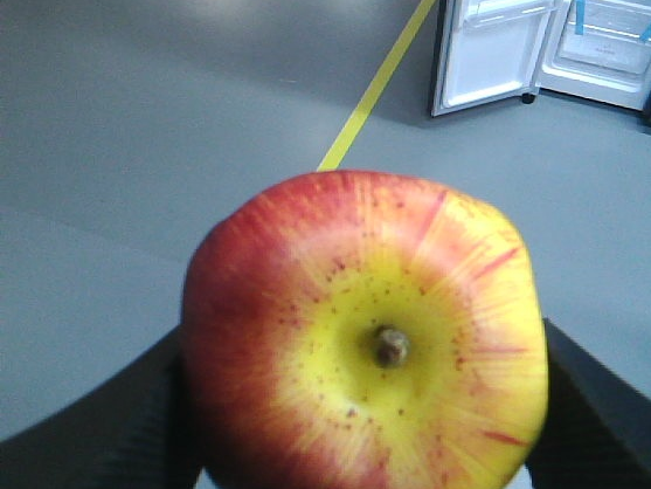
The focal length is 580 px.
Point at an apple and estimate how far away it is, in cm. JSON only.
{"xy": [362, 336], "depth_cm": 10.0}
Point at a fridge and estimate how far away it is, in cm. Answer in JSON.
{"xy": [580, 22], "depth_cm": 183.7}
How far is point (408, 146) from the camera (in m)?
1.84
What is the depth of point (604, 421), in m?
0.08
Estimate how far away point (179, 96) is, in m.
2.00
